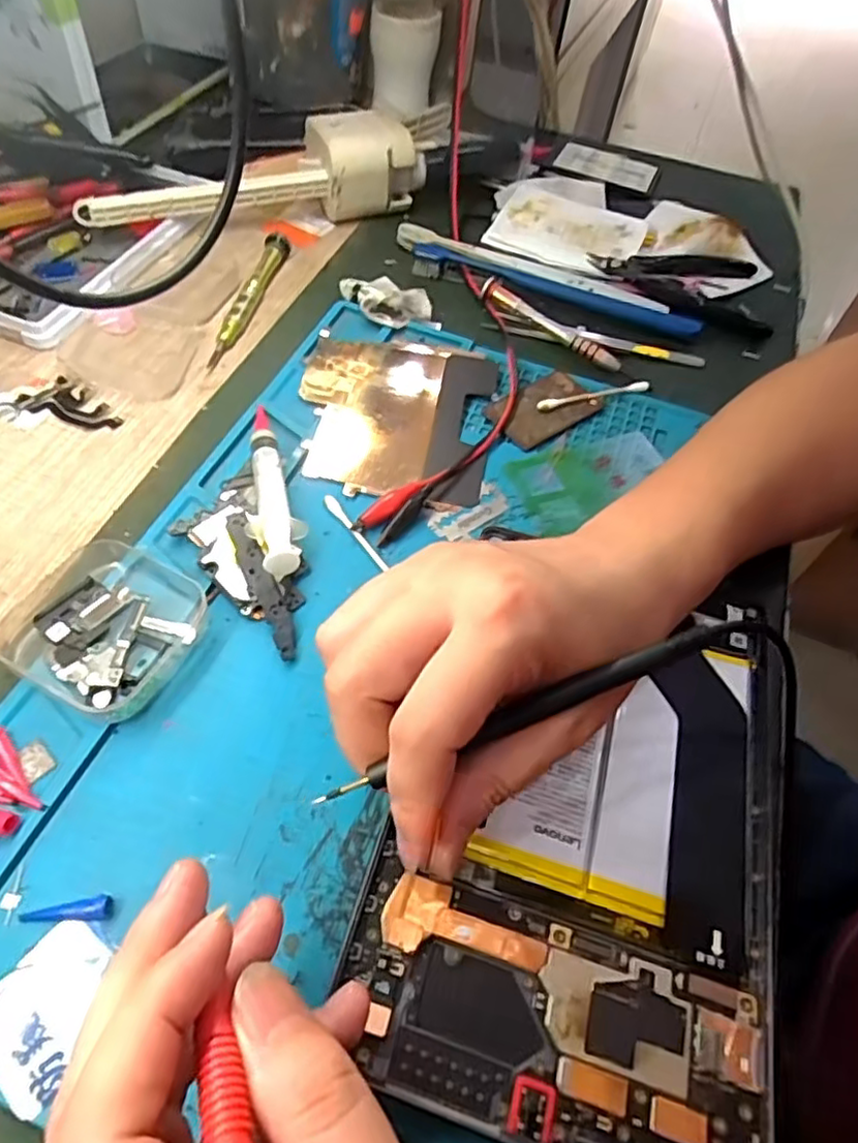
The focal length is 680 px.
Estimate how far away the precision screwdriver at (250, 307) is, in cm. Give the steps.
Edge pixels: (282, 234), (209, 372)
Real span across the view: about 9.5 cm
Span in the image = sqrt((282 - 209)^2 + (372 - 234)^2) = 156 px
Distance = focal length * real span / span in the image = 680 * 9.5 / 156 = 41.4 cm
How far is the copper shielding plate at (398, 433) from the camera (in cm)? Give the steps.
Edge pixels: (298, 390), (496, 390)
Real span across the view: about 10.4 cm
Span in the image = 496 - 298 = 198 px
Distance = focal length * real span / span in the image = 680 * 10.4 / 198 = 35.7 cm
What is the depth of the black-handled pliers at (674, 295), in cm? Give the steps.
Edge pixels: (592, 262), (772, 328)
Real span across the view: about 12.7 cm
Span in the image = sqrt((772 - 592)^2 + (328 - 262)^2) = 192 px
Distance = focal length * real span / span in the image = 680 * 12.7 / 192 = 45.0 cm
